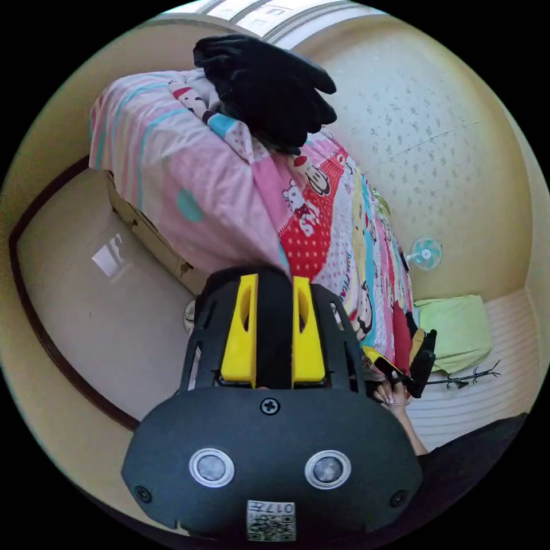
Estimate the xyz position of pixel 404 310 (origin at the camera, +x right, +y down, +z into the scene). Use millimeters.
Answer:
(897, 216, 919)

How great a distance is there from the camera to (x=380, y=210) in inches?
45.79

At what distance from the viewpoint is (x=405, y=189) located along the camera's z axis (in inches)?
46.29

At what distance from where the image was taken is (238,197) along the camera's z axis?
0.783 feet

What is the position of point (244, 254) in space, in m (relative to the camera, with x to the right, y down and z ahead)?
(-0.059, -0.046, 0.281)

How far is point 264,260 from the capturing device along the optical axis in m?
0.27

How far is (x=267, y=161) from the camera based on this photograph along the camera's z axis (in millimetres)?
274

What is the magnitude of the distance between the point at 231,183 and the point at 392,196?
181.6cm

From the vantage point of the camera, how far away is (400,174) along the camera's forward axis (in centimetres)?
110.7

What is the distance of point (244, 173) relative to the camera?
0.24 metres

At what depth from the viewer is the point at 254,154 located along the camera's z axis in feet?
0.85

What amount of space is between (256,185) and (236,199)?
4.7 cm

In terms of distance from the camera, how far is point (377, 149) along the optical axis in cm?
104.8

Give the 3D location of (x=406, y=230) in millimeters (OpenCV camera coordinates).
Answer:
(1480, -575, 1451)
